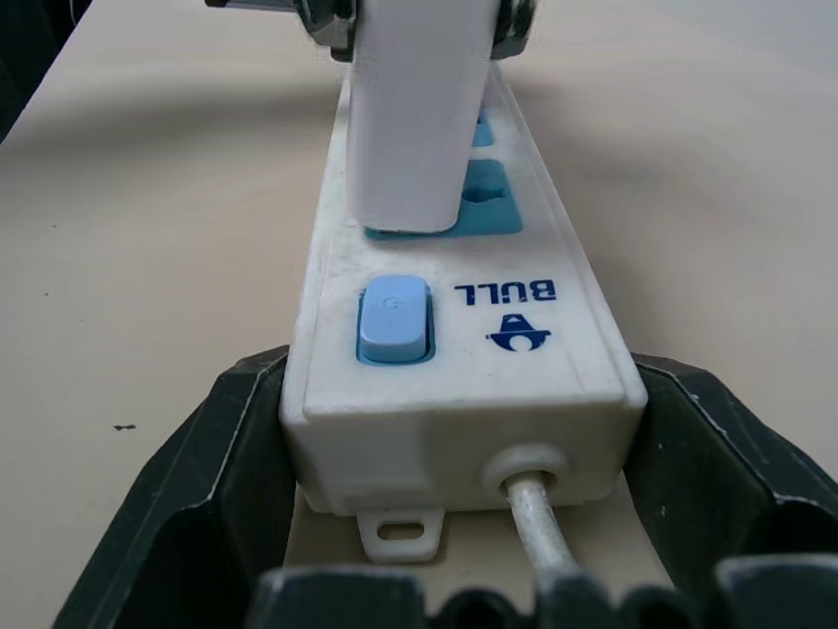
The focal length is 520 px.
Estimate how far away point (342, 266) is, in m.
0.097
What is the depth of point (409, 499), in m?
0.087
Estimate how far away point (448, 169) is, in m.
0.094
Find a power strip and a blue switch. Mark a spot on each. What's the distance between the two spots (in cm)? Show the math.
Power strip: at (525, 383), depth ~ 7.6 cm
Blue switch: at (394, 304), depth ~ 8.4 cm
Difference in the image plane ~ 2.3 cm
Depth difference = 8.4 - 7.6 = 0.8 cm
Straight-line distance = sqrt(difference in the image plane**2 + depth difference**2) = sqrt(2.3**2 + 0.8**2) = 2.4 cm
